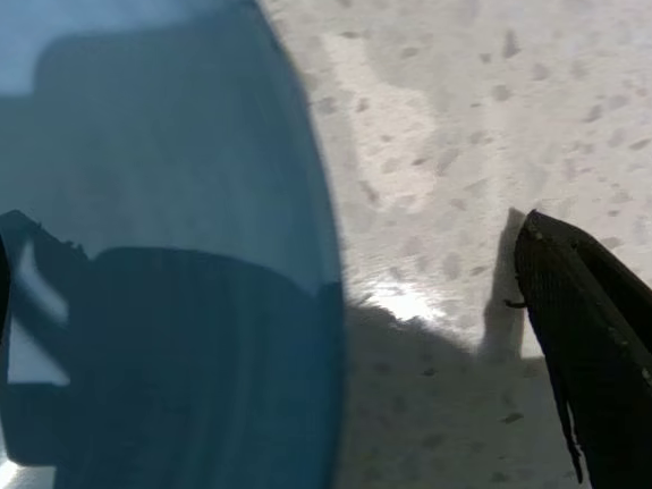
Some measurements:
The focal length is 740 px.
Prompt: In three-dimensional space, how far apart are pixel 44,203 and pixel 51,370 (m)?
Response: 0.030 metres

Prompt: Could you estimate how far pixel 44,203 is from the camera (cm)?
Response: 12.4 centimetres

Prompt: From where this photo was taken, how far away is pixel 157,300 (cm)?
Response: 12.6 centimetres

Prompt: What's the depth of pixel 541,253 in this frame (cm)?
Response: 11.8 centimetres

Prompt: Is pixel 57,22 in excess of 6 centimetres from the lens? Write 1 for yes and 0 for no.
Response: 1

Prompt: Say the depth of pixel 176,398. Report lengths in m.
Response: 0.127 metres

